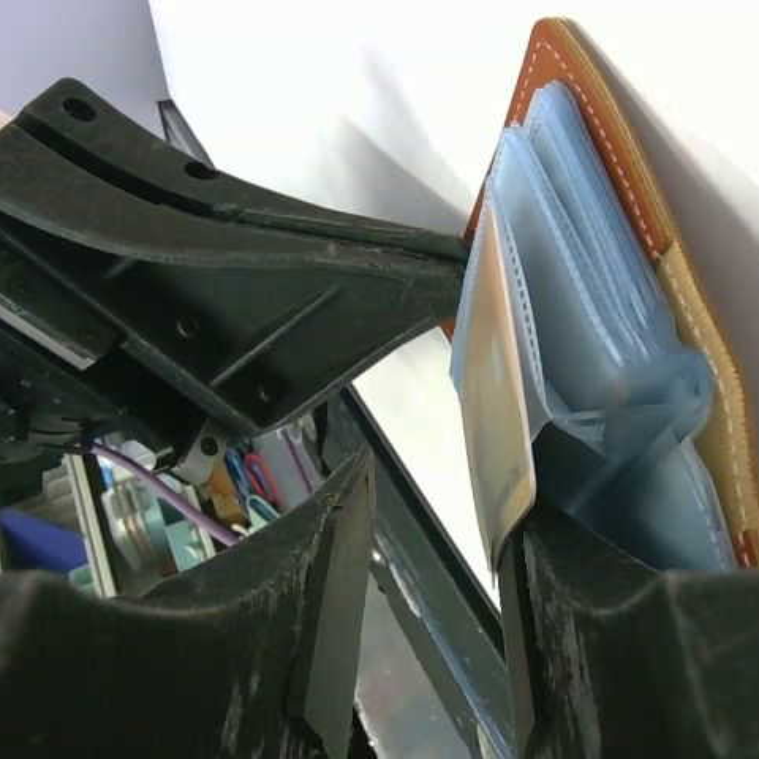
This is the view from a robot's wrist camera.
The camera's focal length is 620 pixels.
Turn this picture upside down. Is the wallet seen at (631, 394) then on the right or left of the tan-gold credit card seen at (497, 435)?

left

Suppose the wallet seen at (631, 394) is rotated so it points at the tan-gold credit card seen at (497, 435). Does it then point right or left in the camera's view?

left

